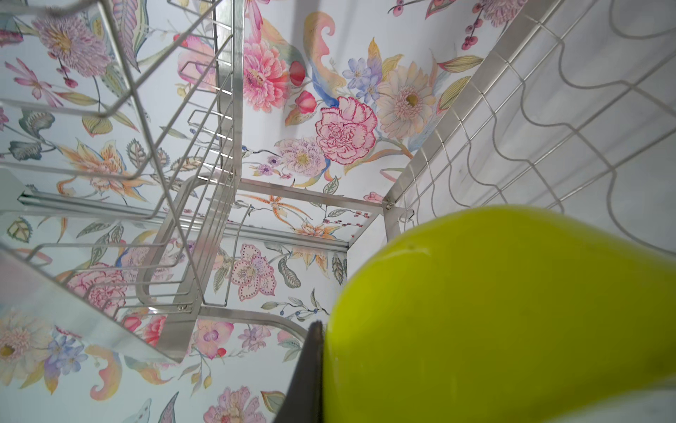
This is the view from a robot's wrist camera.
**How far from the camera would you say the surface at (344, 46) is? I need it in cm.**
I'd estimate 36.5cm.

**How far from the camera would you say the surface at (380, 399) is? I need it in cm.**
I'd estimate 5.8cm.

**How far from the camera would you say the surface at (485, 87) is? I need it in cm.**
I'd estimate 29.6cm.

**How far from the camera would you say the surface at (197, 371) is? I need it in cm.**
I'd estimate 59.8cm.

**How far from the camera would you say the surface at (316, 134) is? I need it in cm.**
I'd estimate 49.8cm.

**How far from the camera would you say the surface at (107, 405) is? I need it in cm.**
I'd estimate 52.5cm.

